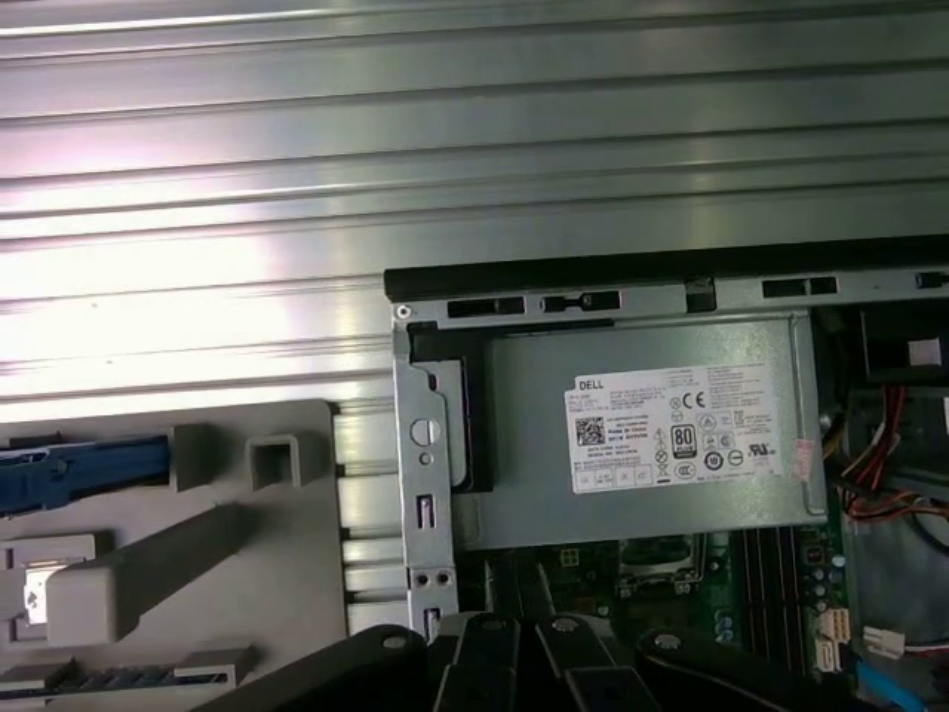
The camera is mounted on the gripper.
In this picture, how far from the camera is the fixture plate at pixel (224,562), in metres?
Roughly 0.363 m.
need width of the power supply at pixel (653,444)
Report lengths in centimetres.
7.8 cm
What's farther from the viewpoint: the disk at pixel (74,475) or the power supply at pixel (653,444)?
The disk, by depth.
